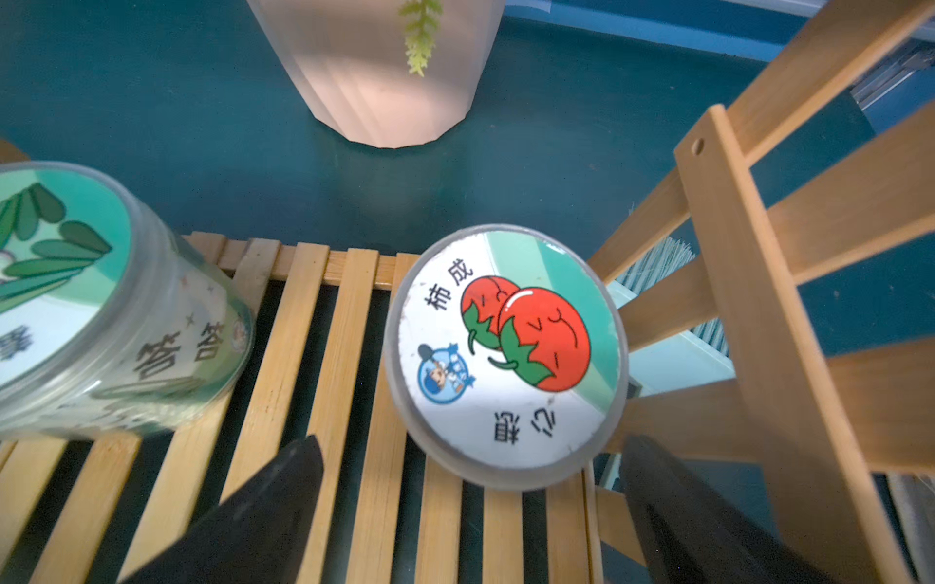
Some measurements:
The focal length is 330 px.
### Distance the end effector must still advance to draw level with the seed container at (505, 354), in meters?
I'd say 0.024 meters.

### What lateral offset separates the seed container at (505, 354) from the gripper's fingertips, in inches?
Close to 0.5 inches to the right.

